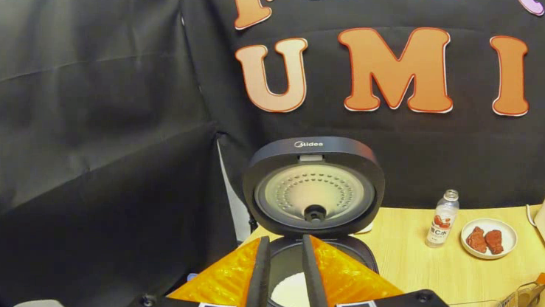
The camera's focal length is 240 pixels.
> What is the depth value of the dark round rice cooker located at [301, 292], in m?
The dark round rice cooker located at [301, 292] sits about 0.406 metres away.
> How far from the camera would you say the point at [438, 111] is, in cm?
Maybe 59.3 centimetres.
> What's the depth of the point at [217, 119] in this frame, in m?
1.057 metres or so.
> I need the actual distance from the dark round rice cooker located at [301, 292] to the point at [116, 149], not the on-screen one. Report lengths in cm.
I'd say 74.5 centimetres.
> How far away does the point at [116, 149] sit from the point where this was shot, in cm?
69.0 centimetres, roughly.
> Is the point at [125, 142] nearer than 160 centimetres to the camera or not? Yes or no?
Yes.
